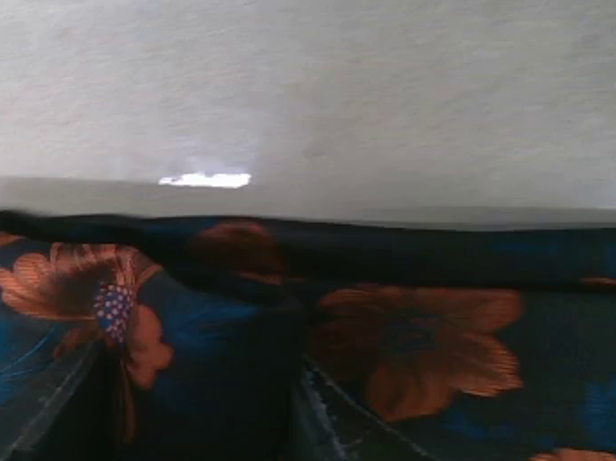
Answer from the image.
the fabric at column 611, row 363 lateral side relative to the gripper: right
